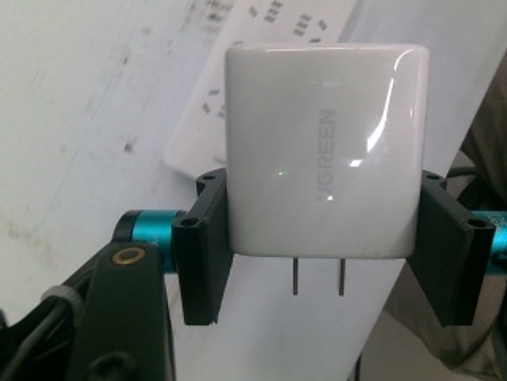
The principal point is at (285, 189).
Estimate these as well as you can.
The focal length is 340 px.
Find the power strip in the camera frame (x right, y up, z backward) and report its coordinates in centimetres. (0.8, 13.0, -26.5)
Report x, y, z in centimetres for the white UGREEN charger, relative to the camera, with axes x right, y up, z backward. (1.0, 2.3, -8.8)
